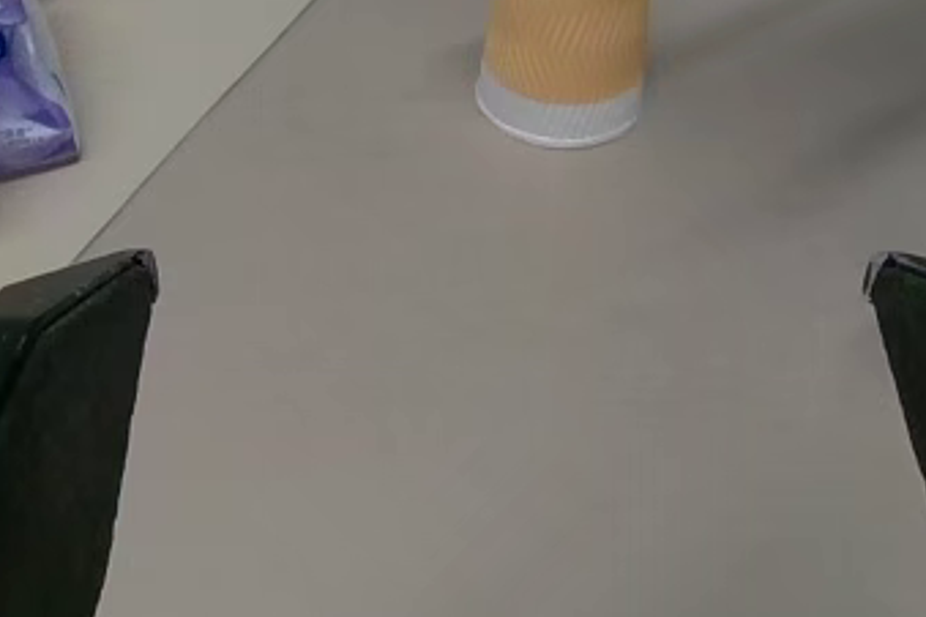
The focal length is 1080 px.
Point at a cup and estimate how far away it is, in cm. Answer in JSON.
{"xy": [566, 42], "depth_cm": 41.4}
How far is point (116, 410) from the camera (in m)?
0.090
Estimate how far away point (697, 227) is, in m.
0.399
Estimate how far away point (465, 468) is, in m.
0.319
